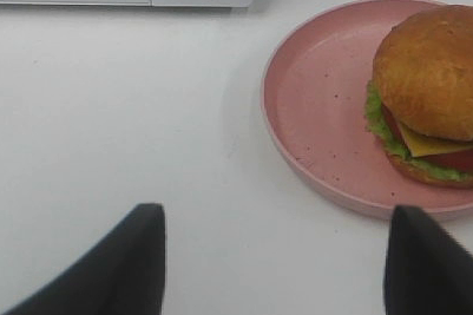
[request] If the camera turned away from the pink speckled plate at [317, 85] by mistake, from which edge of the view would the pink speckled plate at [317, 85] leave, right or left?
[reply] right
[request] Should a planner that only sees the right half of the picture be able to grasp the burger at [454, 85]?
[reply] yes
